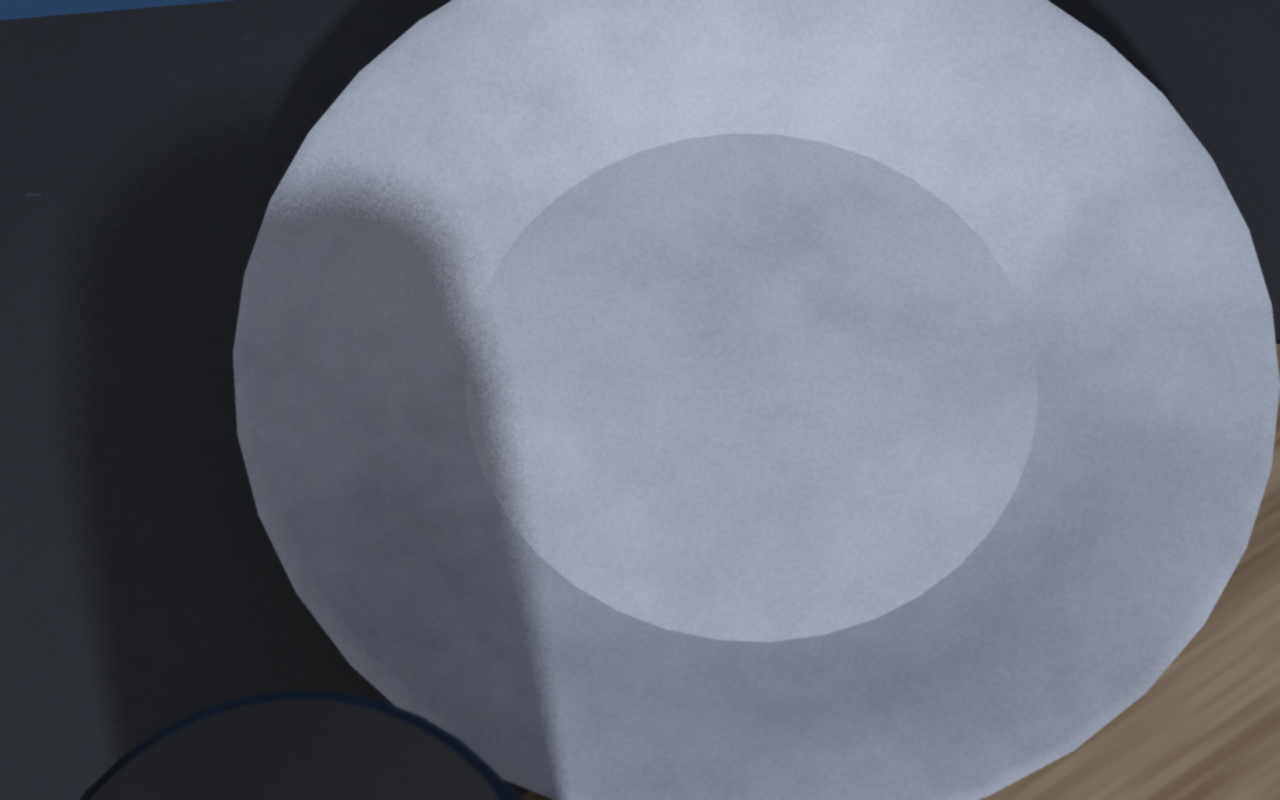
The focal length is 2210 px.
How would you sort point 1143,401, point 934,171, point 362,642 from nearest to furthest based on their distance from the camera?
point 362,642 → point 1143,401 → point 934,171

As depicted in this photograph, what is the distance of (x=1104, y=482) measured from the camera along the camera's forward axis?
434mm

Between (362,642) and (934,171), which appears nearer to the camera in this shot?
(362,642)

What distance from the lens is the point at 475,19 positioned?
47.4 centimetres

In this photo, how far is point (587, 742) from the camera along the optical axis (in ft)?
1.325

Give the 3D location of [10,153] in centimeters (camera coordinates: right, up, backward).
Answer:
(-13.9, 5.4, -48.7)

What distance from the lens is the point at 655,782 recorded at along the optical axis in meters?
0.398

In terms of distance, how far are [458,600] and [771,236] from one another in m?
0.106

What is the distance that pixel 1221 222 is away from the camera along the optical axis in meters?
0.447

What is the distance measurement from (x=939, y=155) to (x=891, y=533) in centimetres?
8.8

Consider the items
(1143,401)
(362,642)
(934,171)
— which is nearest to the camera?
(362,642)

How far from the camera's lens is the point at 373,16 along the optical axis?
50.2cm

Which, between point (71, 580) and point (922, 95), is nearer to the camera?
point (71, 580)

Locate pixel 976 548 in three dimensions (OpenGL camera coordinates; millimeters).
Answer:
(66, -29, -435)

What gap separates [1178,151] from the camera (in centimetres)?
45.5

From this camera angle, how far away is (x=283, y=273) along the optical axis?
1.464ft

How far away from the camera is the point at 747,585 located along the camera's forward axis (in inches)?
17.00

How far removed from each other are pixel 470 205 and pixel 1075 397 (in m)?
0.132

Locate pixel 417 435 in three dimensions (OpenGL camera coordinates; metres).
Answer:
(-0.045, -0.007, -0.443)

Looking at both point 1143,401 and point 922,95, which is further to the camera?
point 922,95

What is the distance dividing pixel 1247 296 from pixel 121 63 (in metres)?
0.251

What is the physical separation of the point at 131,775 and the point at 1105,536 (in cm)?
20.7
